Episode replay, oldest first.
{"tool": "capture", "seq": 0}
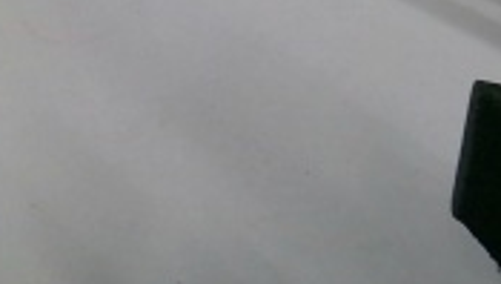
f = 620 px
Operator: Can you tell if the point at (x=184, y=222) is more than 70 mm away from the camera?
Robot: yes
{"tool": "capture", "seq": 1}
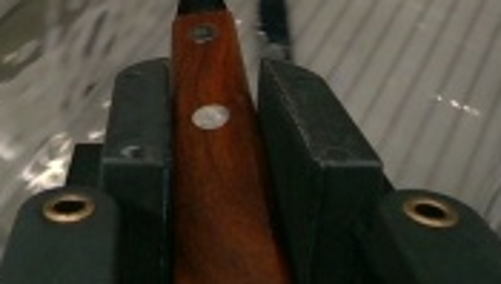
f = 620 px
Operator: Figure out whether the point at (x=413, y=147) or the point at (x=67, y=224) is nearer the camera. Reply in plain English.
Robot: That's the point at (x=67, y=224).
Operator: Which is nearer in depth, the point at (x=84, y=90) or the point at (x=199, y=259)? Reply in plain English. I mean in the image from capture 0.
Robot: Looks like the point at (x=199, y=259).
